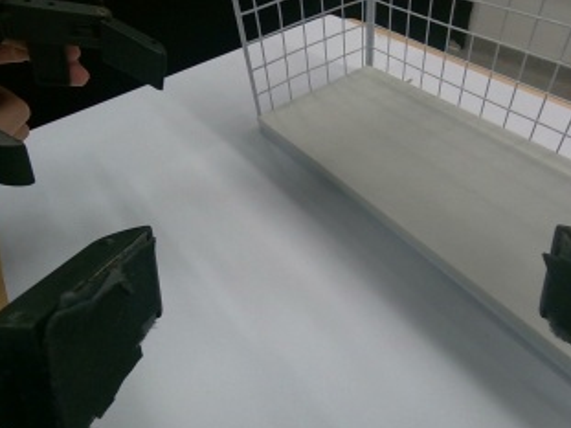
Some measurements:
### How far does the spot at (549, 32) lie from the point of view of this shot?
56.7 in, roughly.

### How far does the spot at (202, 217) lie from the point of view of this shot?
13.5 in, roughly.

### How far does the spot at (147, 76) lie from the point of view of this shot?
9.3 in, roughly.

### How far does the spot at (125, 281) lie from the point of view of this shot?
2.8 in, roughly.

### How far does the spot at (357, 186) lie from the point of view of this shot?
12.5 in, roughly.

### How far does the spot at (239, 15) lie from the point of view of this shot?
13.7 in, roughly.

